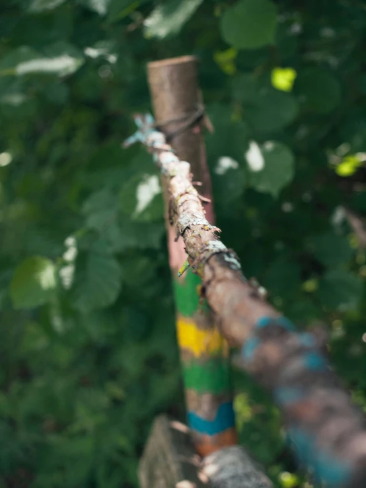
Tell me the width of the sunlit leaf @ (33, 282) in the real world. Roughly is fine. Write numbers in words.
=> Six centimetres.
